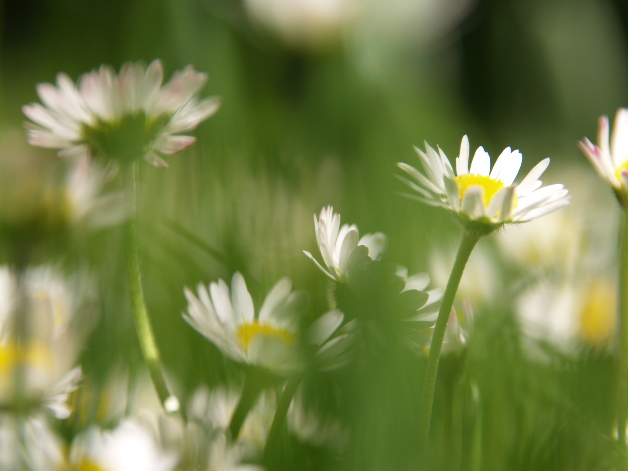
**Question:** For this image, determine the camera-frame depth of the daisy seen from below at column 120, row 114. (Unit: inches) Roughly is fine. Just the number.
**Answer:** 4

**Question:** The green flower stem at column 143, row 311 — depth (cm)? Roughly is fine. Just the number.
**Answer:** 10

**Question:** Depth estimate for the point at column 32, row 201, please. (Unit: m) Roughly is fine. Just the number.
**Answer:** 0.12

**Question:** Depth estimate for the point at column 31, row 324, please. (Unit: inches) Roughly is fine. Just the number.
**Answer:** 4

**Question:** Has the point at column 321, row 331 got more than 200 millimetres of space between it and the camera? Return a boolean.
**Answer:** false

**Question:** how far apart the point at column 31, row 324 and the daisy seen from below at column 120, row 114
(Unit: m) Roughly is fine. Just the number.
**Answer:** 0.03

